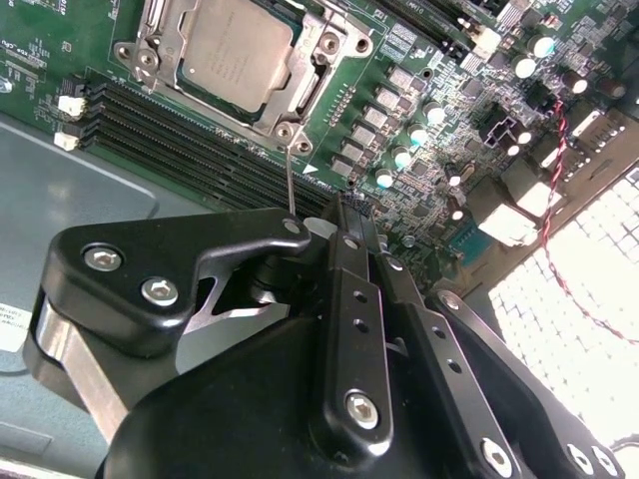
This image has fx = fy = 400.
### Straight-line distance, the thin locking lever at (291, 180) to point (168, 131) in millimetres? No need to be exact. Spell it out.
sixty-eight millimetres

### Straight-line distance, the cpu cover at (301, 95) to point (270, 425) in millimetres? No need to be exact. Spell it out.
one hundred fifty-three millimetres

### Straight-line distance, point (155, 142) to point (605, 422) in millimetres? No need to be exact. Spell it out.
two hundred twenty-eight millimetres

